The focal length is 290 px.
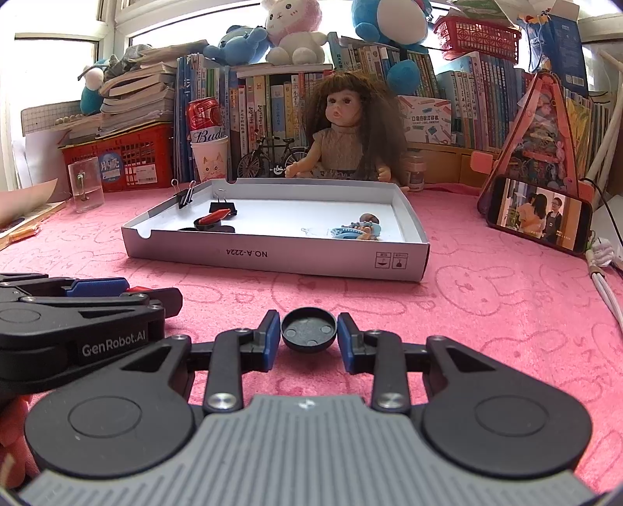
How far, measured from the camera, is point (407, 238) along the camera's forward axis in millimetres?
296

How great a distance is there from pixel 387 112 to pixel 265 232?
0.935ft

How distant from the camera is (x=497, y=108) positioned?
19.59 inches

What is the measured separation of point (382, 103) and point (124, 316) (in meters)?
0.461

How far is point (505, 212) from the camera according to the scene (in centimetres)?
34.0

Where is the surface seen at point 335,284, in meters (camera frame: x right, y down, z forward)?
(0.023, 0.030, 0.235)

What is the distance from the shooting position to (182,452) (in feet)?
0.127

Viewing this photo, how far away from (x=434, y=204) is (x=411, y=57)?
1.113 ft

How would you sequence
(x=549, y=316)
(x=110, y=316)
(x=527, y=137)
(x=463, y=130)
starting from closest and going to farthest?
1. (x=110, y=316)
2. (x=549, y=316)
3. (x=527, y=137)
4. (x=463, y=130)

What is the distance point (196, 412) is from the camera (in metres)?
0.054

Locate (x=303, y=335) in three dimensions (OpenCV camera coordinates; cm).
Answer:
(-0.2, 4.7, 15.2)

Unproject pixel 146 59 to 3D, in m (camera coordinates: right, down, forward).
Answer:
(-0.398, -0.466, 0.525)

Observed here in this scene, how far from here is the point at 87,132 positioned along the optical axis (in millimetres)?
545

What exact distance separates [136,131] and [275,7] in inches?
17.75

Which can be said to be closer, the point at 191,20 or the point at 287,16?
the point at 287,16

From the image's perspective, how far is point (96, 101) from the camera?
53.9cm

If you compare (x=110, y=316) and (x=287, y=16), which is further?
(x=287, y=16)

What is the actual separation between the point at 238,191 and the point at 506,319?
0.413 metres

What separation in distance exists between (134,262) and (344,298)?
21.3 cm

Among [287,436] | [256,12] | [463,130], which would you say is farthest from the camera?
[256,12]

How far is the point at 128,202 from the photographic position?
492 mm

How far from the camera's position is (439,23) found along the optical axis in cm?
48.0
